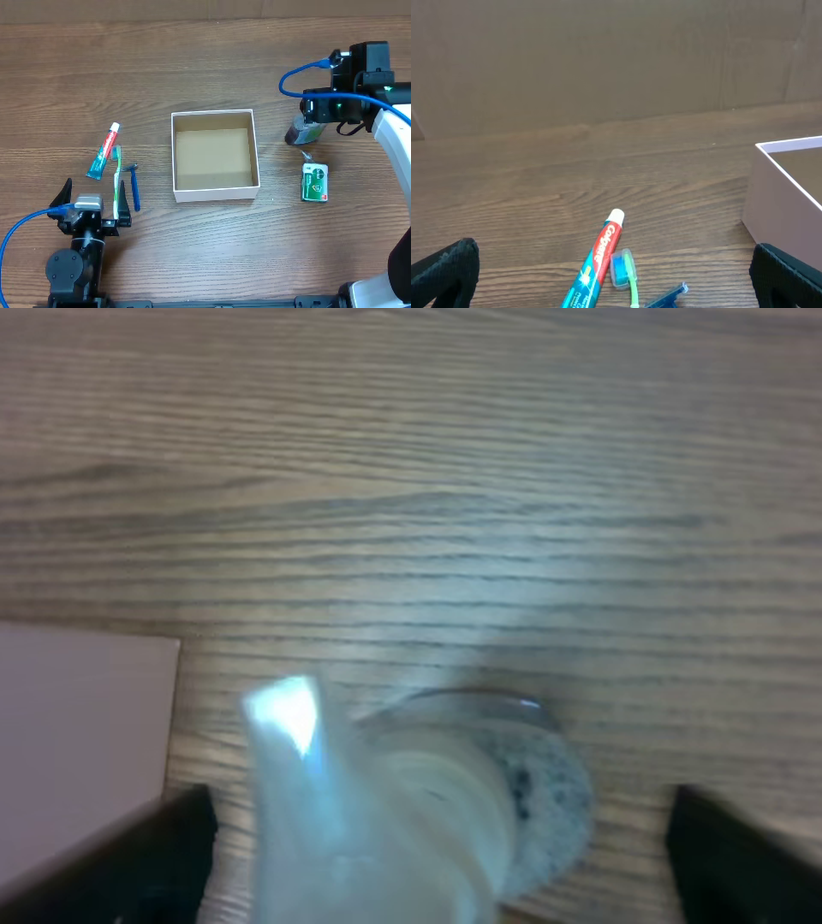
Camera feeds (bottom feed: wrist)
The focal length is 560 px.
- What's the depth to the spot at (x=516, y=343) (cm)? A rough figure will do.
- 24 centimetres
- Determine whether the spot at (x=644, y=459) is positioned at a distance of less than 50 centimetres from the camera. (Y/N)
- Y
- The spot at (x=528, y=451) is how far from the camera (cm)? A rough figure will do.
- 24 centimetres
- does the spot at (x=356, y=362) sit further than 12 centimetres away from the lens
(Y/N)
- Y
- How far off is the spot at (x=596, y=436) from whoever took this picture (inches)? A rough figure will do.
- 9 inches
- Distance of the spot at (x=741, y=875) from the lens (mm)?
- 68 millimetres
